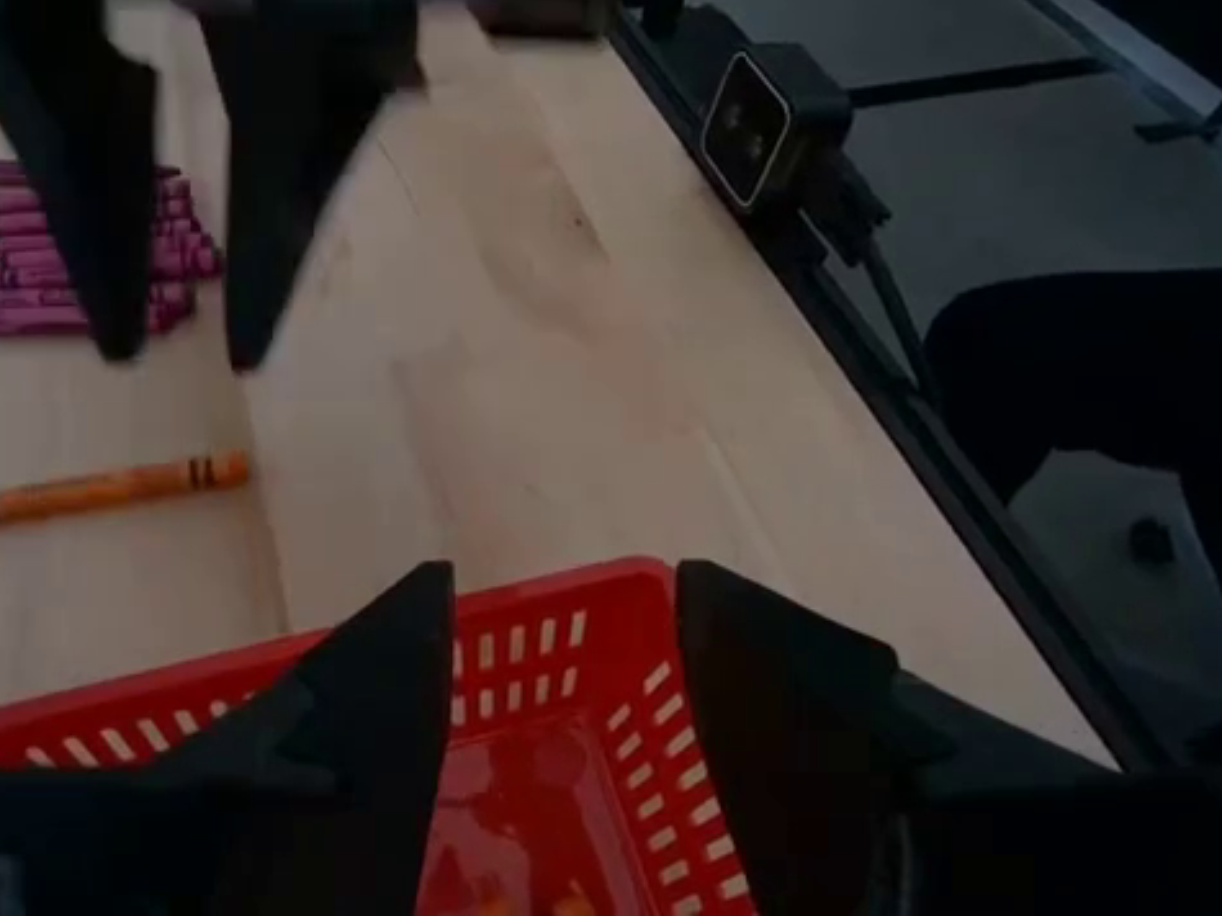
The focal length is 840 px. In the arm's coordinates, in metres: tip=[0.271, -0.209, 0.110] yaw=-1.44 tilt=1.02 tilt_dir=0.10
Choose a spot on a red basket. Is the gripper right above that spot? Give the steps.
Red basket: at (577, 804)
Spot straight below the gripper: (518, 835)
Error right in the image ≈ 0.015 m
Error up in the image ≈ 0.007 m
Image right, in the arm's axes = (cos(yaw), sin(yaw)) = (cos(-1.44), sin(-1.44)) = (0.130, -0.991)
Image up, in the arm's axes = (-sin(yaw), cos(yaw)) = (0.991, 0.130)
Move = error right × image right + error up × image up = 0.015 × (0.130, -0.991) + 0.007 × (0.991, 0.130) = (0.009, -0.014) m
Goal = tip + move = (0.271, -0.209) + (0.009, -0.014) = (0.280, -0.223) m
Distance to move = √(0.009² + (-0.014)²) = 0.017 m
Lined up (within 0.02 m)? 0.017 < 0.02, so yes
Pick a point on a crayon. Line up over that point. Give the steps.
Crayon: at (204, 474)
Spot straight below the gripper: (518, 835)
Error right in the image ≈ -0.094 m
Error up in the image ≈ 0.098 m
Image right, in the arm's axes = (cos(yaw), sin(yaw)) = (cos(-1.44), sin(-1.44)) = (0.130, -0.991)
Image up, in the arm's axes = (-sin(yaw), cos(yaw)) = (0.991, 0.130)
Move = error right × image right + error up × image up = -0.094 × (0.130, -0.991) + 0.098 × (0.991, 0.130) = (0.085, 0.106) m
Goal = tip + move = (0.271, -0.209) + (0.085, 0.106) = (0.356, -0.103) m
Distance to move = √(0.085² + 0.106²) = 0.136 m
Lined up already (within 0.02 m)? 0.136 ≥ 0.02, so no
